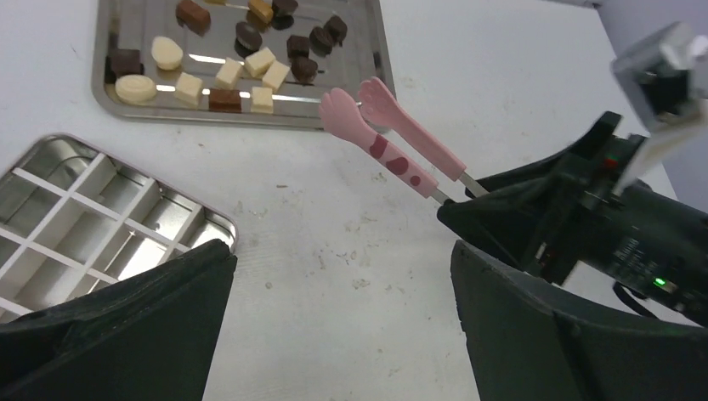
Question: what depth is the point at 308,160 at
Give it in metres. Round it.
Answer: 0.44 metres

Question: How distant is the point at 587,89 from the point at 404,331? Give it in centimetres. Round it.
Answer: 57 centimetres

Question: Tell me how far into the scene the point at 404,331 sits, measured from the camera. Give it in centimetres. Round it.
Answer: 41 centimetres

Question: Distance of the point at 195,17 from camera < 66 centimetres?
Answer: yes

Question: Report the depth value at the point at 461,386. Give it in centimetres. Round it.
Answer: 41 centimetres

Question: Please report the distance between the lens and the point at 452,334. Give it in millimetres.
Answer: 430 millimetres

